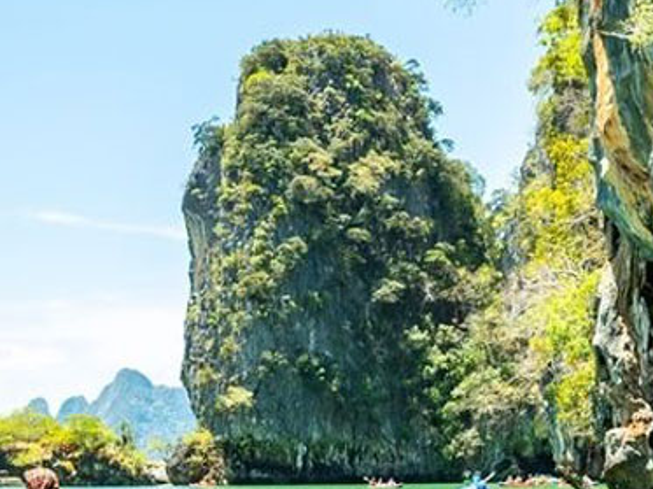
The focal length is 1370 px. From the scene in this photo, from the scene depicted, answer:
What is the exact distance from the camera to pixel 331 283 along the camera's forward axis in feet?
251

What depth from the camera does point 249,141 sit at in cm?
7843

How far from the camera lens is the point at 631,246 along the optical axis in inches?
959

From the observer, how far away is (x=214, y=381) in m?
75.6

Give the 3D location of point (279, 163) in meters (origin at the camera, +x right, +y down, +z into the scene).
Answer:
(-2.59, -4.48, 76.90)

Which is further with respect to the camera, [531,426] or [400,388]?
[400,388]

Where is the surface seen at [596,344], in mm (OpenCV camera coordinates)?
(5522, 2057, 27815)

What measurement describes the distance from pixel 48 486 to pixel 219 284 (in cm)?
6639

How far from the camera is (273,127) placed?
258 feet

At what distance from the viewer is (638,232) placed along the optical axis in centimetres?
2259

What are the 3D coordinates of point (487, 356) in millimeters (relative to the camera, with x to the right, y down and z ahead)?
(7693, 5368, 65338)

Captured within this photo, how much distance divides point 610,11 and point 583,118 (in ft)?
47.1

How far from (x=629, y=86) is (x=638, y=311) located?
20.3 ft

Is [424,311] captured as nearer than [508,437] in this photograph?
No

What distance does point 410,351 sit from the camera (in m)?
76.3

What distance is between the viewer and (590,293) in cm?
3097

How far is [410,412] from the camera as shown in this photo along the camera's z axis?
75.6 meters

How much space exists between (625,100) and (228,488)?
48835 mm

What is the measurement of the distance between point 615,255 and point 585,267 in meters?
6.82

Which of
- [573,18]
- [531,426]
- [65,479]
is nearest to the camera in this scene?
[573,18]

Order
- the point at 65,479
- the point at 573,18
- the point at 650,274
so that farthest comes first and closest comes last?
the point at 65,479, the point at 573,18, the point at 650,274

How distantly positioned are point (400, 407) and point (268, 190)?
14.0 meters

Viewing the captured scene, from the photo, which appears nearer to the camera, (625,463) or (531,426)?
(625,463)
